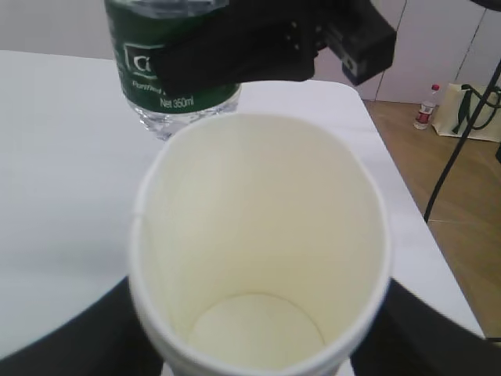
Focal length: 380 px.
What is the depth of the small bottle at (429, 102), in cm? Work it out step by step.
Real span ≈ 24.2 cm
Opposite edges: (419, 128), (436, 85)
Span in the image = √((436 − 419)² + (128 − 85)²) = 46 px
Distance from the camera = focal length × real span / span in the image = 380 × 24.2 / 46 = 199.9 cm
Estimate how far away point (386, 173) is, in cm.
35.0
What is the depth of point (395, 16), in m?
2.05
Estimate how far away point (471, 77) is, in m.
2.23
